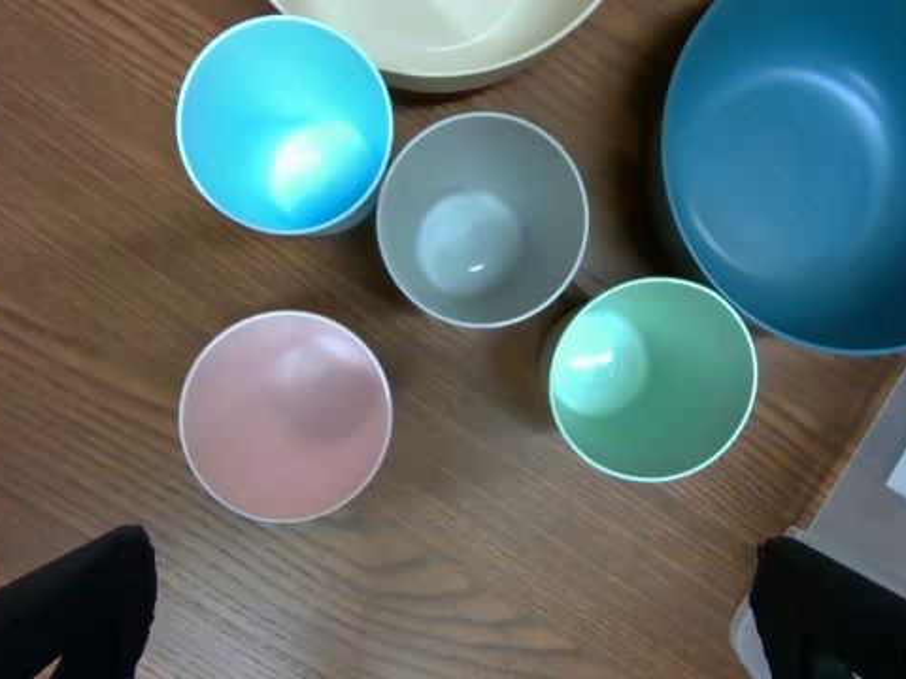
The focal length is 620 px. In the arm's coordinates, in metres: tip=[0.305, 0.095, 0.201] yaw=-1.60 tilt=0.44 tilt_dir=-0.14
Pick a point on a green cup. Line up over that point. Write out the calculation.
Green cup: at (648, 361)
Spot straight below the gripper: (436, 400)
Gap right in the image: about 0.105 m
Gap up in the image: about 0.020 m
Image right, in the arm's axes = (cos(yaw), sin(yaw)) = (cos(-1.60), sin(-1.60)) = (-0.029, -1.000)
Image up, in the arm's axes = (-sin(yaw), cos(yaw)) = (1.000, -0.029)
Move = gap right * image right + gap up * image up = 0.105 * (-0.029, -1.000) + 0.020 * (1.000, -0.029) = (0.017, -0.106) m
Target = tip + move = (0.305, 0.095) + (0.017, -0.106) = (0.322, -0.011) m
Length of the move = sqrt(0.017^2 + (-0.106)^2) = 0.107 m
Already lined up (within 0.02 m)? 0.107 >= 0.02, so no
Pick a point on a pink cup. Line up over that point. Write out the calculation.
Pink cup: at (287, 412)
Spot straight below the gripper: (436, 400)
Gap right in the image: about -0.071 m
Gap up in the image: about -0.006 m
Image right, in the arm's axes = (cos(yaw), sin(yaw)) = (cos(-1.60), sin(-1.60)) = (-0.029, -1.000)
Image up, in the arm's axes = (-sin(yaw), cos(yaw)) = (1.000, -0.029)
Move = gap right * image right + gap up * image up = -0.071 * (-0.029, -1.000) + (-0.006) * (1.000, -0.029) = (-0.004, 0.071) m
Target = tip + move = (0.305, 0.095) + (-0.004, 0.071) = (0.301, 0.166) m
Length of the move = sqrt((-0.004)^2 + 0.071^2) = 0.071 m
Already lined up (within 0.02 m)? 0.071 >= 0.02, so no
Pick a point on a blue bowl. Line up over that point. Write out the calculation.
Blue bowl: at (282, 114)
Spot straight below the gripper: (436, 400)
Gap right in the image: about -0.072 m
Gap up in the image: about 0.132 m
Image right, in the arm's axes = (cos(yaw), sin(yaw)) = (cos(-1.60), sin(-1.60)) = (-0.029, -1.000)
Image up, in the arm's axes = (-sin(yaw), cos(yaw)) = (1.000, -0.029)
Move = gap right * image right + gap up * image up = -0.072 * (-0.029, -1.000) + 0.132 * (1.000, -0.029) = (0.134, 0.068) m
Target = tip + move = (0.305, 0.095) + (0.134, 0.068) = (0.439, 0.163) m
Length of the move = sqrt(0.134^2 + 0.068^2) = 0.150 m
Already lined up (within 0.02 m)? 0.150 >= 0.02, so no
